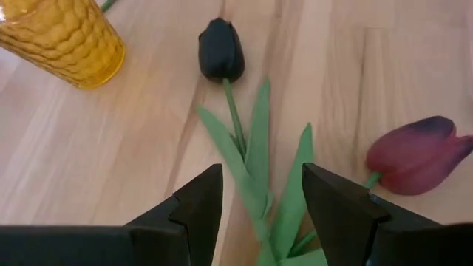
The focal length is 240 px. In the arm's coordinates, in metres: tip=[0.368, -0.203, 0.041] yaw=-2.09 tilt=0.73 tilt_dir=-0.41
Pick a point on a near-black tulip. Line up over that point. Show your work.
Near-black tulip: at (220, 49)
Where the gripper would land: (261, 189)
Error right in the image ≈ -0.025 m
Error up in the image ≈ 0.092 m
Image right, in the arm's axes = (cos(yaw), sin(yaw)) = (cos(-2.09), sin(-2.09)) = (-0.496, -0.868)
Image up, in the arm's axes = (-sin(yaw), cos(yaw)) = (0.868, -0.496)
Move = error right × image right + error up × image up = -0.025 × (-0.496, -0.868) + 0.092 × (0.868, -0.496) = (0.092, -0.024) m
Target = tip + move = (0.368, -0.203) + (0.092, -0.024) = (0.460, -0.227) m
Distance to move = √(0.092² + (-0.024)²) = 0.095 m
Lined up before the move (within 0.02 m)? 0.095 ≥ 0.02, so no
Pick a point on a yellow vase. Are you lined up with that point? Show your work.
Yellow vase: at (60, 36)
Where the gripper would land: (261, 189)
Error right in the image ≈ -0.128 m
Error up in the image ≈ 0.095 m
Image right, in the arm's axes = (cos(yaw), sin(yaw)) = (cos(-2.09), sin(-2.09)) = (-0.496, -0.868)
Image up, in the arm's axes = (-sin(yaw), cos(yaw)) = (0.868, -0.496)
Move = error right × image right + error up × image up = -0.128 × (-0.496, -0.868) + 0.095 × (0.868, -0.496) = (0.146, 0.064) m
Target = tip + move = (0.368, -0.203) + (0.146, 0.064) = (0.514, -0.139) m
Distance to move = √(0.146² + 0.064²) = 0.159 m
Lined up (within 0.02 m)? 0.159 ≥ 0.02, so no
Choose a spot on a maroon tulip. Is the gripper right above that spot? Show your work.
Maroon tulip: at (420, 154)
Where the gripper would land: (261, 189)
Error right in the image ≈ 0.079 m
Error up in the image ≈ 0.012 m
Image right, in the arm's axes = (cos(yaw), sin(yaw)) = (cos(-2.09), sin(-2.09)) = (-0.496, -0.868)
Image up, in the arm's axes = (-sin(yaw), cos(yaw)) = (0.868, -0.496)
Move = error right × image right + error up × image up = 0.079 × (-0.496, -0.868) + 0.012 × (0.868, -0.496) = (-0.029, -0.075) m
Target = tip + move = (0.368, -0.203) + (-0.029, -0.075) = (0.339, -0.278) m
Distance to move = √((-0.029)² + (-0.075)²) = 0.080 m
Lined up (within 0.02 m)? 0.080 ≥ 0.02, so no
